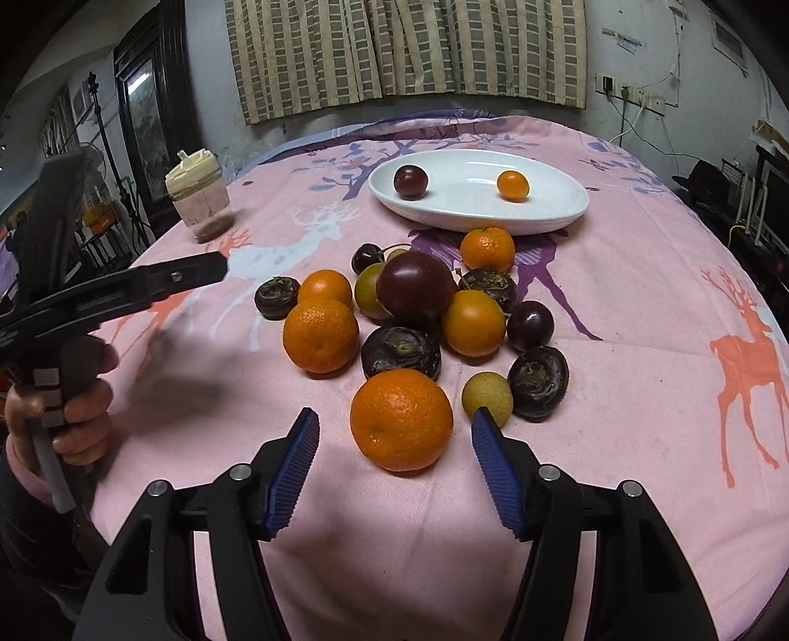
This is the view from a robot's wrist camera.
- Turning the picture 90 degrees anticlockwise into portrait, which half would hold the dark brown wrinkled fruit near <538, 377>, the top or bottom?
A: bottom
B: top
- B
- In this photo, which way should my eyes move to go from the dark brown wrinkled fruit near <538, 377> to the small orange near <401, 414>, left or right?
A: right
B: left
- B
